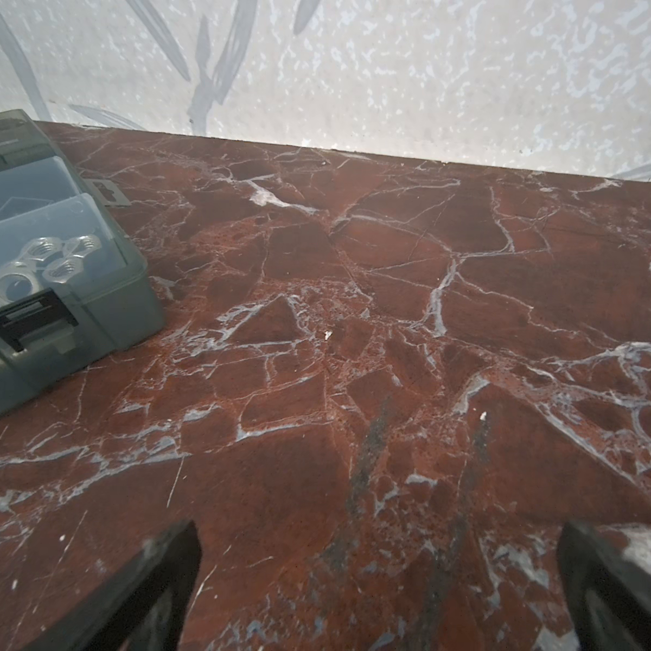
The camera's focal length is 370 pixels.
If I'm looking through this camera, how far away is the silver nut @ [42, 249]? Roughly is fine. Tell me briefly.

About 21 cm from the camera.

Is it an upward or downward move in the gripper's image to point at the silver nut @ [42, 249]? Tell me briefly.

In the picture, up.

Lateral shift needed to align the end effector with the silver nut @ [42, 249]? Roughly is fine. Tell me briefly.

Probably 19 cm to the left.

